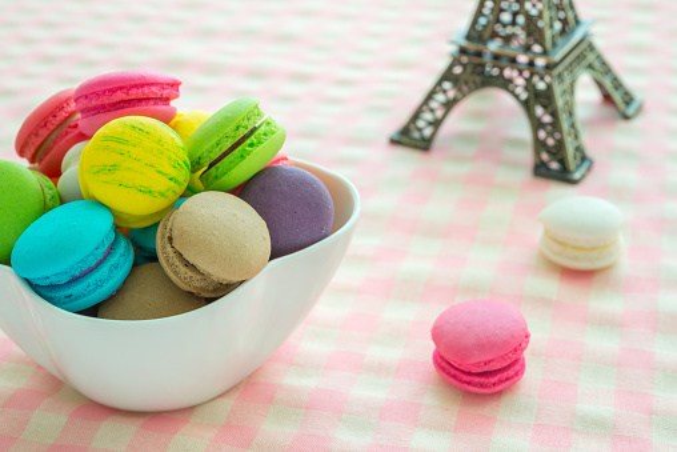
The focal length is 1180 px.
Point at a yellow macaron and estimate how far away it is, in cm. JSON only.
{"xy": [135, 170], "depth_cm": 45.8}
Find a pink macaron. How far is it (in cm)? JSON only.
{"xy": [125, 98], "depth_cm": 50.6}
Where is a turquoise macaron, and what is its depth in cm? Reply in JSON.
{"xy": [73, 255], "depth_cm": 44.8}
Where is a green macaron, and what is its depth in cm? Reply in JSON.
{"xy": [233, 144], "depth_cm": 48.3}
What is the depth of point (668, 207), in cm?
67.2
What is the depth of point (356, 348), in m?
0.56
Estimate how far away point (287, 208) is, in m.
0.48
